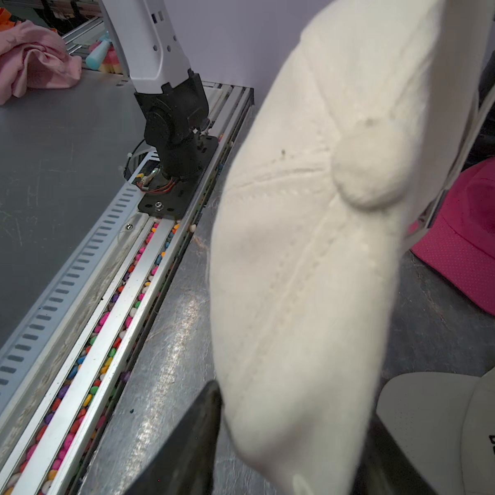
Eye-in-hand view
| gripper line-up move for the crown seen at (307, 257) | 0.6 cm right, then 5.7 cm up |
| camera depth of the crown seen at (307, 257) | 6.2 cm |
